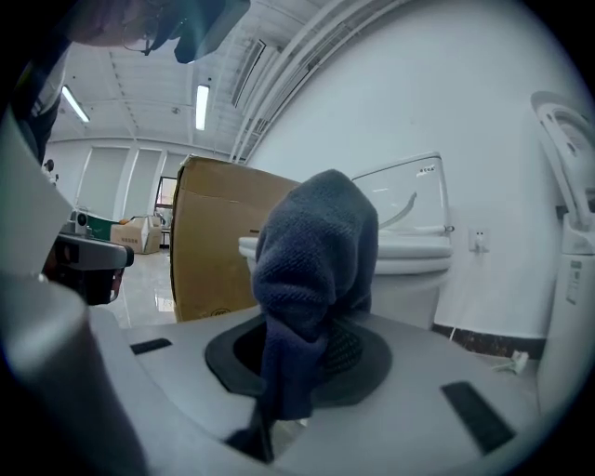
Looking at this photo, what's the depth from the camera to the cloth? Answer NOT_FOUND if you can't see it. 2.7 in
